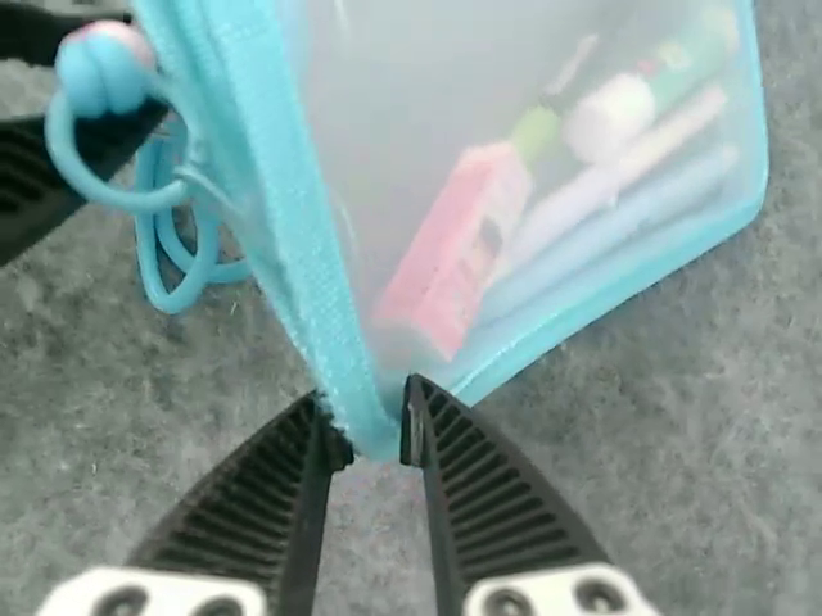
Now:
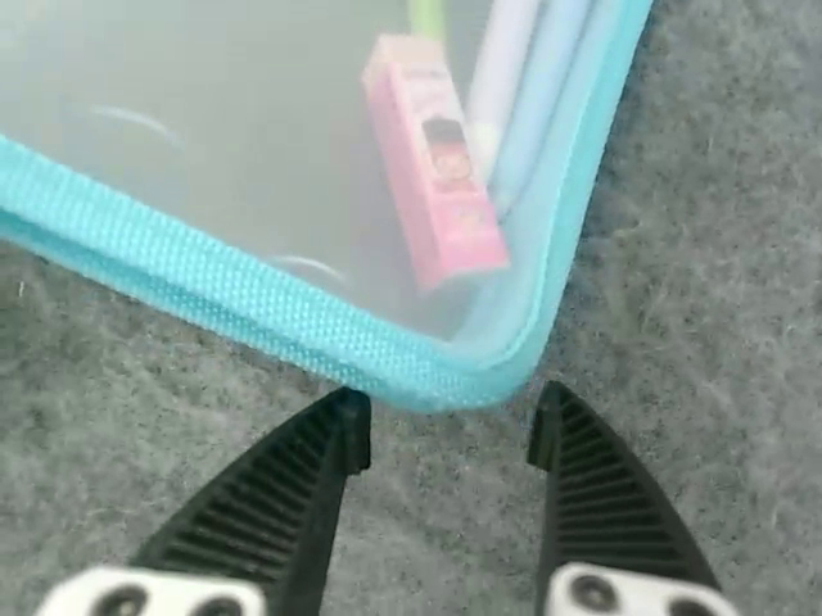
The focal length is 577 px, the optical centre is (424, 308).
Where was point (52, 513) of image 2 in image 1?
hidden
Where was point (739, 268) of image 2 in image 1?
[796, 427]
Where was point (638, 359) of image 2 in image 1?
[703, 485]
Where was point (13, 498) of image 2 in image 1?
[176, 480]
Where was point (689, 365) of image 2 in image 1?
[742, 499]
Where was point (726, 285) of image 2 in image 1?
[783, 439]
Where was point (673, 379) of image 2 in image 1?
[727, 508]
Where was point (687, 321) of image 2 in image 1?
[748, 462]
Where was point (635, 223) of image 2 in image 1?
[721, 370]
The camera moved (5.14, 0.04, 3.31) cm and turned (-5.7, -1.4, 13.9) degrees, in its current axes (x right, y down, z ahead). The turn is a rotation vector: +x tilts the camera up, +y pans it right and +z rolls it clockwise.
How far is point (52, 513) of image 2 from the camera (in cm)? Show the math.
In image 1: hidden, so can't triangulate
Depth ≈ 15.9 cm
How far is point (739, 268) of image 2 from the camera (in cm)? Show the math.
In image 1: (796, 427)
Lens distortion: small
Corrected for the turn = (796, 427) rotated by (5.7, 1.4, -13.9) degrees = (824, 275)
Shift in x = 824 - 739 = 85 px
Pixels from centre = 824 - 424 = 400 px
Depth = (focal length * move right - pixels from centre * move ahead) / shift = (577 * 5.14 - 400 * 3.31) / 85 = (2965.78 - 1324) / 85 = 1641.78 / 85 = 19.3 cm
